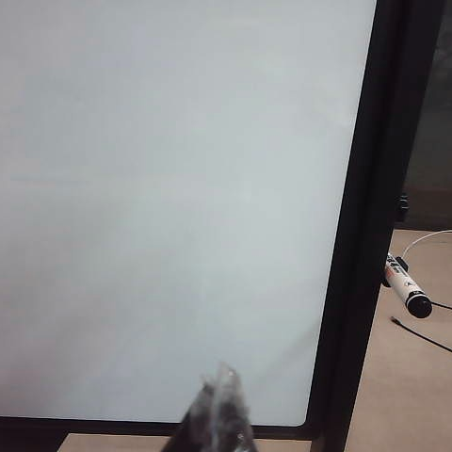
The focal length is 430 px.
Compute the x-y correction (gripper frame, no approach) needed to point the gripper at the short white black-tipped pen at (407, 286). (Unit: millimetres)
Right: 107 mm, down: 106 mm
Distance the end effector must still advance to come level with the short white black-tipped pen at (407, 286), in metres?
0.166 m
